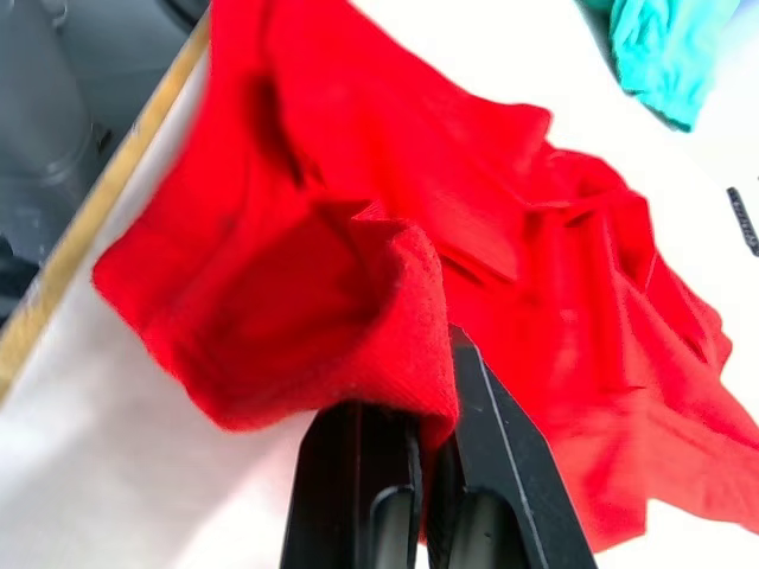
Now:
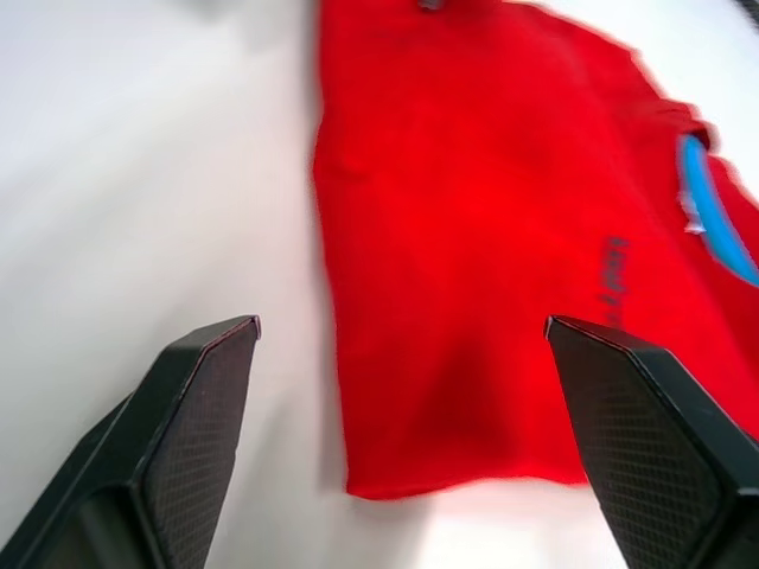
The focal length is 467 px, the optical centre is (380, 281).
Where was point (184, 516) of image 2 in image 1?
on the gripper
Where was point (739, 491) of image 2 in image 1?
on the gripper
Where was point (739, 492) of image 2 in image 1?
on the gripper
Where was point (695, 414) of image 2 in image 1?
on the gripper
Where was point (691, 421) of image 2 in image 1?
on the gripper
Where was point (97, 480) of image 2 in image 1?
on the gripper
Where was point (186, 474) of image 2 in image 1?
on the gripper
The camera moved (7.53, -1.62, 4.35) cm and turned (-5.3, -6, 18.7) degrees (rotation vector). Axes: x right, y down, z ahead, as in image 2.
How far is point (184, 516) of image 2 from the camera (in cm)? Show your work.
Match in image 1: it moves with the camera, so can't triangulate
Estimated depth ≈ 6.5 cm
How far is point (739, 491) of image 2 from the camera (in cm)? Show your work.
Match in image 1: it moves with the camera, so can't triangulate
Estimated depth ≈ 5.2 cm
